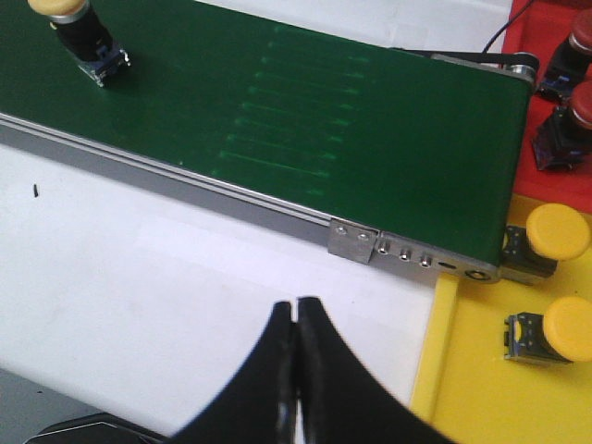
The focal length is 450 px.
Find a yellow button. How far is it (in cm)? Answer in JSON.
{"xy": [568, 316], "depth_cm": 26.7}
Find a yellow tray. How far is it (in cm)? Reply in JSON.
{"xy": [482, 398], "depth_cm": 32.1}
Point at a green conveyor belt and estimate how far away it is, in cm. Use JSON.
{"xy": [398, 142], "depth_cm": 32.6}
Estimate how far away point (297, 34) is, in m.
0.365
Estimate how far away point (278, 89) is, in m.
0.347
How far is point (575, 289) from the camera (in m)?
0.349
